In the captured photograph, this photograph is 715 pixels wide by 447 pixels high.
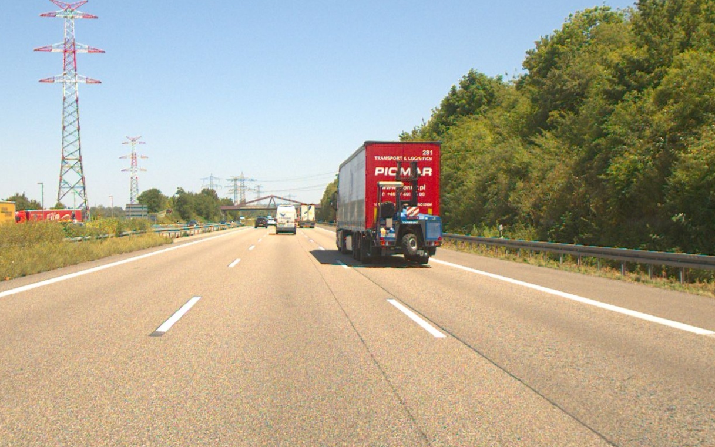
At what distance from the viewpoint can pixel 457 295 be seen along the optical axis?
1940 centimetres

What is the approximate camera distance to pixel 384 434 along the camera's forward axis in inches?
267

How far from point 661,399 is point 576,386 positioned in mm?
851

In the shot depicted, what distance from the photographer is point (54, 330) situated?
12.6 m

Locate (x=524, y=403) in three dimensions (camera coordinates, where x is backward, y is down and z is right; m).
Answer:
(-8.20, 1.46, 1.42)

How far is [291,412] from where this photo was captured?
752 centimetres

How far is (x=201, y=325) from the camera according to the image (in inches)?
532

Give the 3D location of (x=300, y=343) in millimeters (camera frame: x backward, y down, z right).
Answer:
(-11650, 1411, -701)

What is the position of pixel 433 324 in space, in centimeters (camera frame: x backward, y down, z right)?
(-1405, 141, 110)

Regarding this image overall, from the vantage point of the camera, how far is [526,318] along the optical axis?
15.1 m

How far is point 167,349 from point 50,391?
2.66 metres

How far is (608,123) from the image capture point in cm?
3810

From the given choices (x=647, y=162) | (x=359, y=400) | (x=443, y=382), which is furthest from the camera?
(x=647, y=162)

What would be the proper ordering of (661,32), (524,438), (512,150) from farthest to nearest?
(512,150) > (661,32) > (524,438)

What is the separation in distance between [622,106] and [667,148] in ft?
17.3

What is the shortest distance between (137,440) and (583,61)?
53.7m

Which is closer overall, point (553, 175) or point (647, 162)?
point (647, 162)

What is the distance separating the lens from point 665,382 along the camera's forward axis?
926cm

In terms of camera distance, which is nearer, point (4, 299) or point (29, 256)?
point (4, 299)

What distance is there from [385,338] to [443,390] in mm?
3722

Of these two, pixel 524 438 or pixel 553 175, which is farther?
pixel 553 175

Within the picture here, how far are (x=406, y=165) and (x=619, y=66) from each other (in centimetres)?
1415

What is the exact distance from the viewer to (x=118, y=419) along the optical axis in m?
7.11
